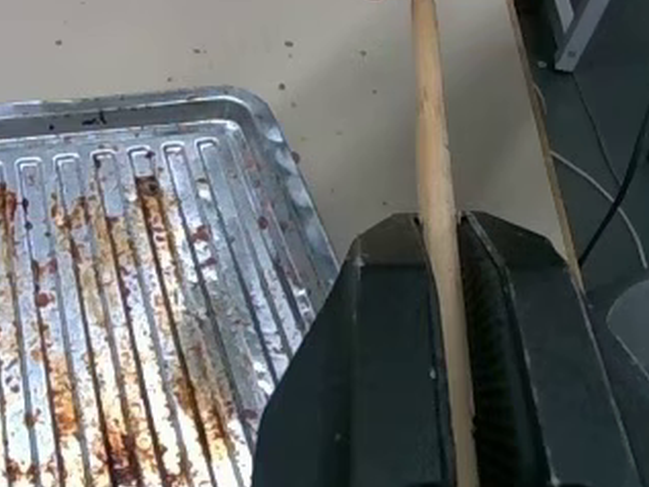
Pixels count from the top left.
Find the depth of pixel <138, 5>. The distance from the camera to pixel <138, 5> is 13.9 inches.
closest to cam between pixel <480, 109> and pixel <418, 330>? Checking pixel <480, 109> against pixel <418, 330>, the one with less depth is pixel <418, 330>.
Does pixel <480, 41> sit beyond the 8.2 inches mark from the camera? (Y/N) Y.
Tell me if pixel <502, 95> is farther away than pixel <555, 363>. (Y/N) Y.
Depth to pixel <244, 359>, please. Measured from the camera, pixel <244, 359> is 9.8 inches away.
Quick check: how far is pixel <244, 359> from pixel <138, 5>? The real-world distance between pixel <244, 359> and pixel <138, 5> is approximately 7.3 inches.
Estimate, in the real 3D scene, the distance from pixel <555, 363> to pixel <480, 109>. The real-world distance between pixel <555, 363> and pixel <480, 109> is approximately 11.6 inches.
